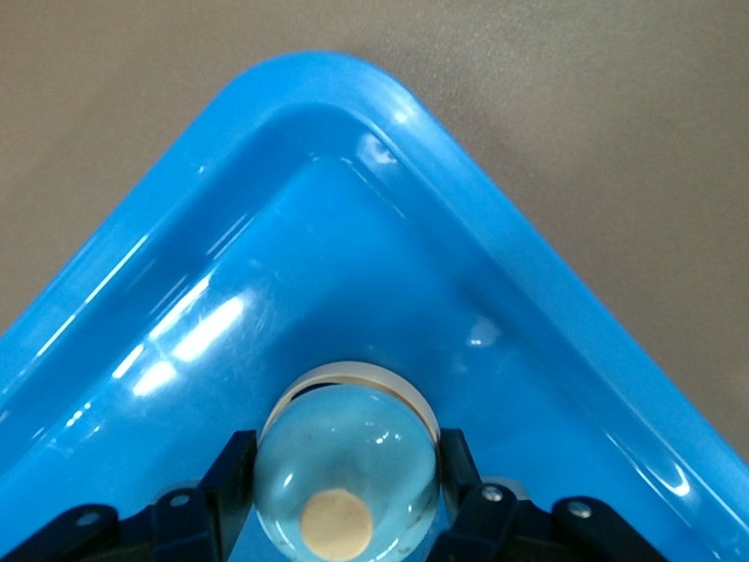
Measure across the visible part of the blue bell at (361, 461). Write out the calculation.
True size ≈ 5.3 cm
Edges: (255, 461), (439, 461)
Size in pixels = 439 - 255 = 184 px
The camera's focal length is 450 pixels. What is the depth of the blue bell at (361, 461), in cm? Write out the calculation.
Distance from the camera = focal length × true size / size in pixels = 450 × 5.3 / 184 = 13.0 cm
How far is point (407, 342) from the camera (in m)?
0.155
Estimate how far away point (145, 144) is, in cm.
15.0
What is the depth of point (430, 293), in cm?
15.1
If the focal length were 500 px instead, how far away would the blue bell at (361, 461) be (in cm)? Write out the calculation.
Distance from the camera = focal length × true size / size in pixels = 500 × 5.3 / 184 = 14.4 cm
